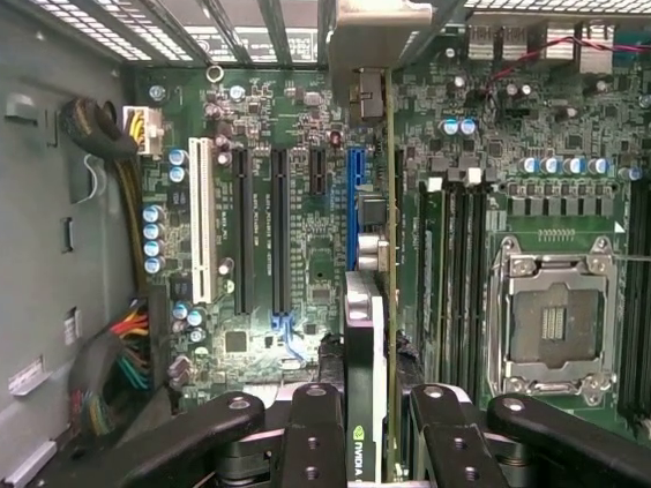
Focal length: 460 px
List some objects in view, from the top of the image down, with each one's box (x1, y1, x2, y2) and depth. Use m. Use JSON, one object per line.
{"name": "white PCI slot", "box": [189, 138, 217, 303], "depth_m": 0.230}
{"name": "blue PCIe slot", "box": [346, 148, 366, 270], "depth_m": 0.243}
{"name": "black RAM slot", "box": [309, 148, 327, 196], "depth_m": 0.237}
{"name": "black PCIe slot", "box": [270, 149, 291, 314], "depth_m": 0.242}
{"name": "black PCIe slot", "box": [232, 149, 254, 315], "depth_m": 0.235}
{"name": "black PCIe slot", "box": [414, 183, 432, 355], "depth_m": 0.256}
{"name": "black RAM slot", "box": [448, 185, 470, 385], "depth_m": 0.254}
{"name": "black RAM slot", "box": [459, 186, 487, 401], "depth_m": 0.249}
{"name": "silver CPU socket", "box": [487, 237, 618, 406], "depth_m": 0.262}
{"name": "silver capacitor", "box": [189, 328, 207, 344], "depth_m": 0.250}

